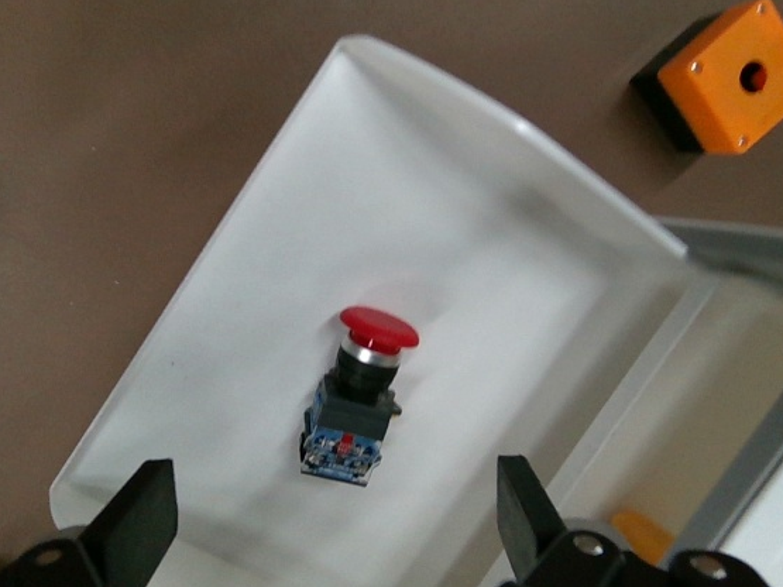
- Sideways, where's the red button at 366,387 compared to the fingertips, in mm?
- right: 9 mm
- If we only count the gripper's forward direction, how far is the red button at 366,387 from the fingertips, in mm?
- about 92 mm
